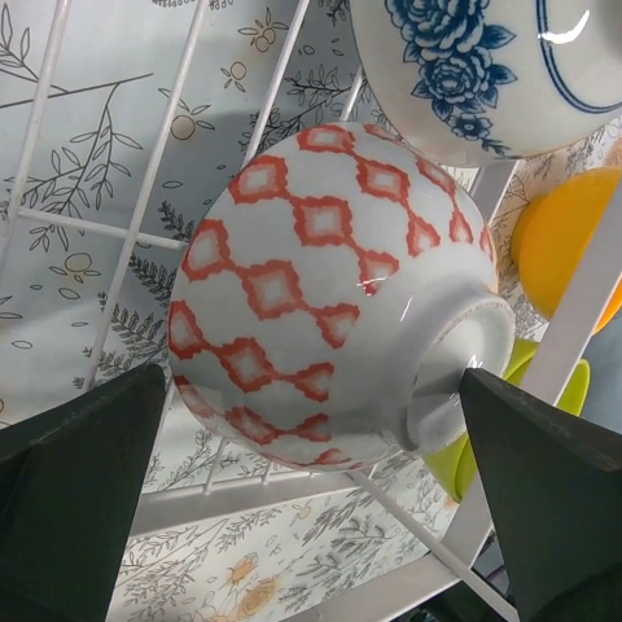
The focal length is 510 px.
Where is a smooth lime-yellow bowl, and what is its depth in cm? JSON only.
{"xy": [452, 467], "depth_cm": 28.0}
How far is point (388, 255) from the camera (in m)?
0.122
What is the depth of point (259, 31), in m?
0.170
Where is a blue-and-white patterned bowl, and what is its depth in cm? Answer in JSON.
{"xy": [482, 80], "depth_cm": 12.9}
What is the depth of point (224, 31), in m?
0.163
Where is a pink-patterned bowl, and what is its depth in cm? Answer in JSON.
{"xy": [334, 305], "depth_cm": 11.9}
